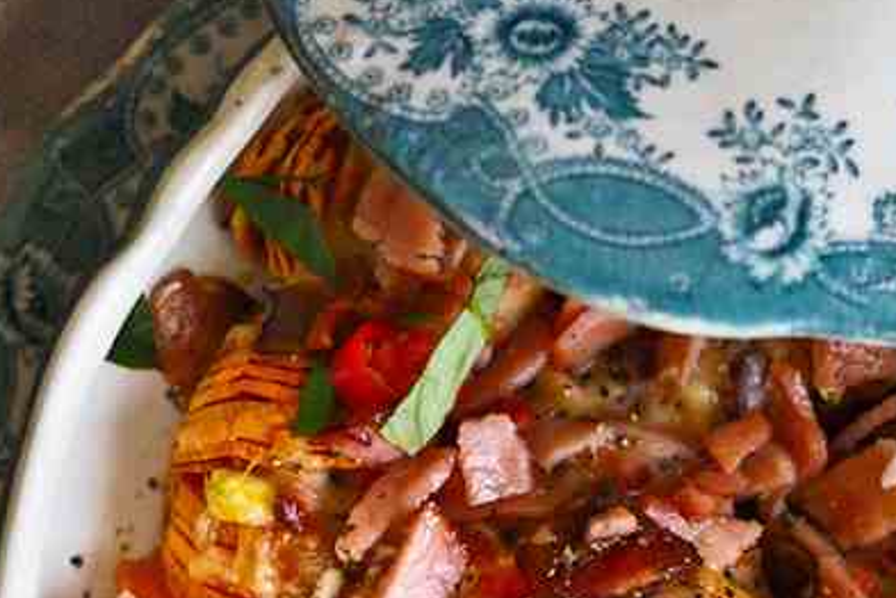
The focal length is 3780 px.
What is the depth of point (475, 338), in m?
0.66
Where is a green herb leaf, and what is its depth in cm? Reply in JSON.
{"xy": [448, 364], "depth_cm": 65.3}
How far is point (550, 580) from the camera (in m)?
0.67
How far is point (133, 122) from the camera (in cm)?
66.9
